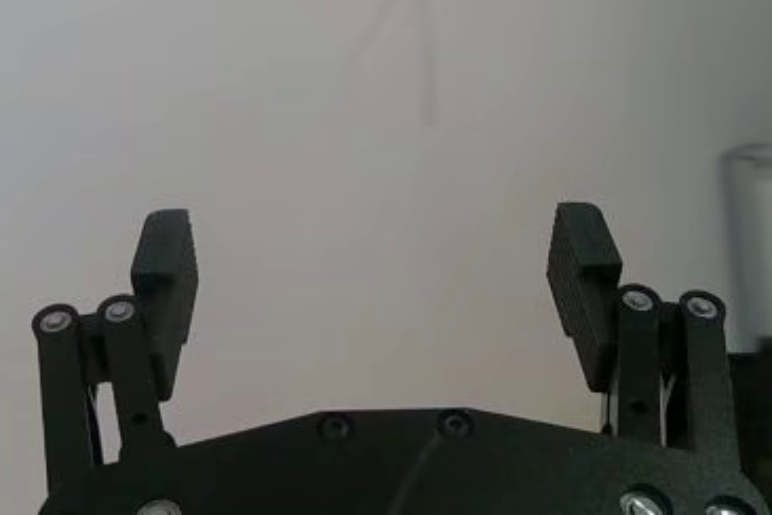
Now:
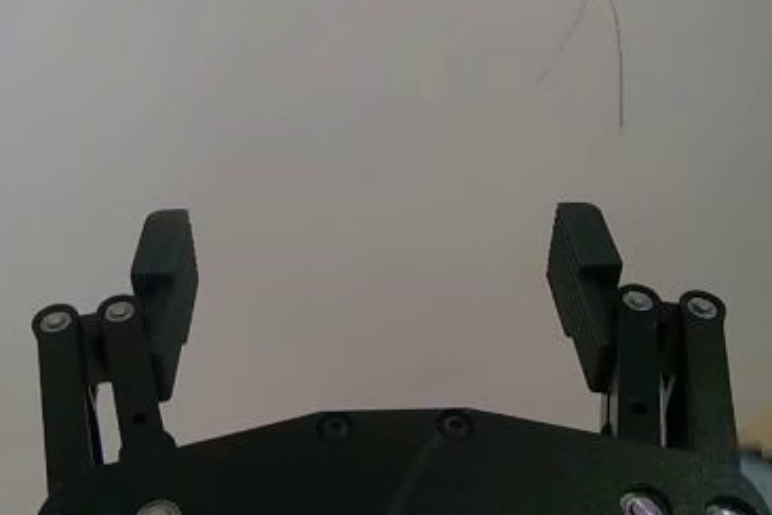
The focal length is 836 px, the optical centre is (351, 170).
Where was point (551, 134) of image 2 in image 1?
[357, 133]
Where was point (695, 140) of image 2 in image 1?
[506, 140]
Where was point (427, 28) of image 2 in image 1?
[216, 12]
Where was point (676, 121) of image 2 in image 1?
[487, 120]
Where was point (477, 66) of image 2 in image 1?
[275, 57]
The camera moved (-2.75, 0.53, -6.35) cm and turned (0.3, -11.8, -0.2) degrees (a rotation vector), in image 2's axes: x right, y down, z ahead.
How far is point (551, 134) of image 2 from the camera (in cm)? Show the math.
In image 1: (357, 133)
Lens distortion: small
Without the rotation = (357, 133) rotated by (-0.3, 11.8, 0.2) degrees = (532, 137)
Shift in x = 532 - 551 = -19 px
Pixels from centre = 532 - 351 = 181 px
Depth = (focal length * move right - pixels from centre * move ahead) / shift = (836 * (-2.75) - 181 * (-6.35)) / (-19) = (-2299 - (-1149.35)) / (-19) = -1149.65 / (-19) = 60.5 cm
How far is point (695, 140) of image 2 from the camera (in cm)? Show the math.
In image 1: (506, 140)
Lens distortion: small
Without the rotation = (506, 140) rotated by (-0.3, 11.8, 0.2) degrees = (694, 144)
Shift in y = 144 - 140 = 4 px, too small to triangulate
Depth ~ 67.4 cm
